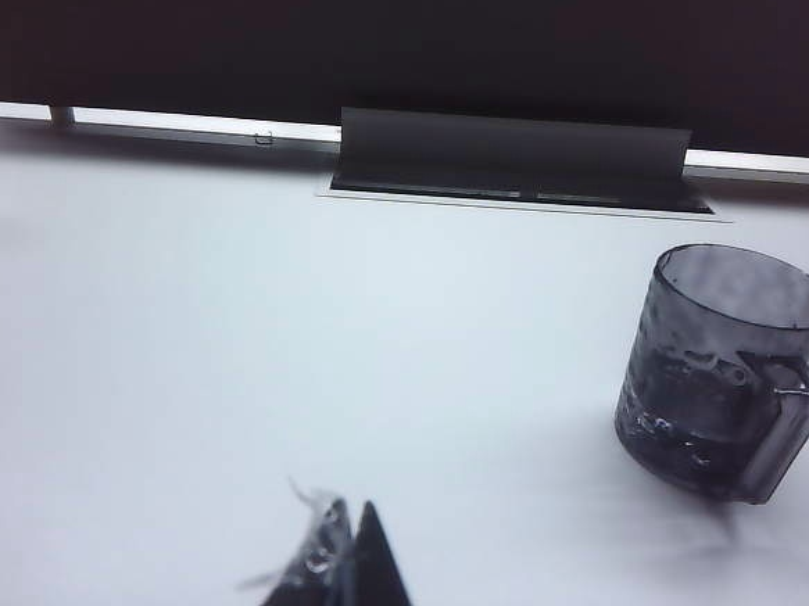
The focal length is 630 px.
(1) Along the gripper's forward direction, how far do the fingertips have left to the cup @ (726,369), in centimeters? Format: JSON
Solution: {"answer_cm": 15.4}
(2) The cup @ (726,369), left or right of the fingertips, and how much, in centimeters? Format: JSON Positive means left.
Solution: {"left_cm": -14.2}
